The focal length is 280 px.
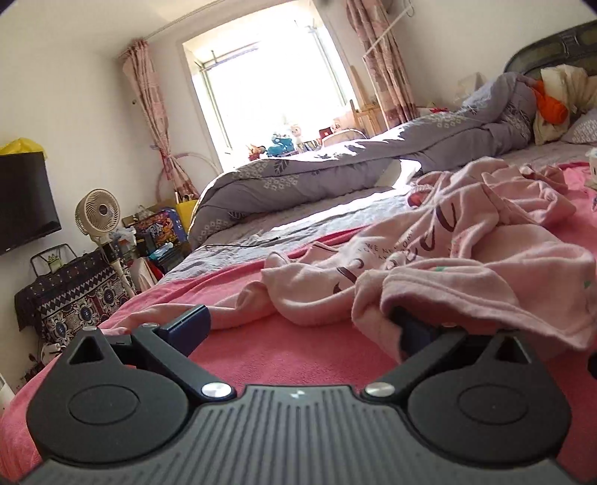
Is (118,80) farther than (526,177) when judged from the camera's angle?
Yes

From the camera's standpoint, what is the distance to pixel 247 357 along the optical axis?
0.742ft

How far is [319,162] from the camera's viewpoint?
105.2cm

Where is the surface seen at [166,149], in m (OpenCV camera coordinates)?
(-1.282, -0.897, 2.354)

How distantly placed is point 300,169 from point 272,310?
866 millimetres

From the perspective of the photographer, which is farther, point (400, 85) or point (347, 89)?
point (347, 89)

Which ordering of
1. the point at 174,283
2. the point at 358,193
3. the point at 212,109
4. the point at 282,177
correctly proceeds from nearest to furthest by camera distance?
the point at 174,283 → the point at 358,193 → the point at 282,177 → the point at 212,109

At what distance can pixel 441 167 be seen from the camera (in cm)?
93.9

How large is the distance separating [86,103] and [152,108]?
27.82 inches

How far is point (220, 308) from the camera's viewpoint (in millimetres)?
285

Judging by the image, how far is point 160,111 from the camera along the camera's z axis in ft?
7.417

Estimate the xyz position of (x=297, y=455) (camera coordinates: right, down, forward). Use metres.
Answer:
(0.000, 0.040, 0.041)

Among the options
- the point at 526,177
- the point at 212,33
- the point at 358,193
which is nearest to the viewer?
the point at 526,177

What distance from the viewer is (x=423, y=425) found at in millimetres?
45

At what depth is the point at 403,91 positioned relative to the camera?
6.758 ft

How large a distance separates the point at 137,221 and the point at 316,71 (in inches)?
101.00

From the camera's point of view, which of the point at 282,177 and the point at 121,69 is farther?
the point at 121,69

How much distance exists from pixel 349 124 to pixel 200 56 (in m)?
1.994

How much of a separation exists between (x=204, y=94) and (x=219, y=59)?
23.83 inches

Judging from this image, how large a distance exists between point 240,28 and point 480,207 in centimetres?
324.1

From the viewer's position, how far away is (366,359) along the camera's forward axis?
0.590 ft

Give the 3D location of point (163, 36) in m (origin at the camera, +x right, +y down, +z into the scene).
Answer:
(-1.460, -2.223, 2.107)

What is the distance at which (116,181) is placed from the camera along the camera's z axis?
195.3 centimetres
